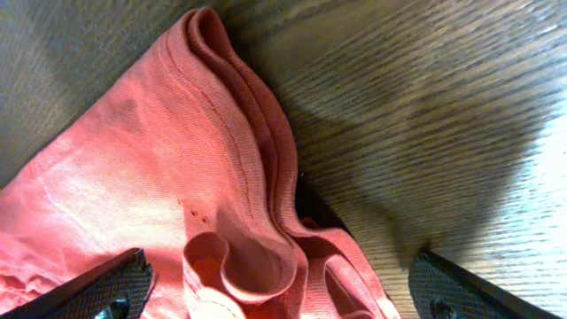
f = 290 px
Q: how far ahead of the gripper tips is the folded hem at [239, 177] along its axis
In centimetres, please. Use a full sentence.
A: The forward offset of the folded hem at [239, 177] from the gripper's fingertips along the approach axis is 1.0 centimetres.
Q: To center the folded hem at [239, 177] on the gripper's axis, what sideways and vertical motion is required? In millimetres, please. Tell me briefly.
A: You'd move 13 millimetres left and 27 millimetres up.
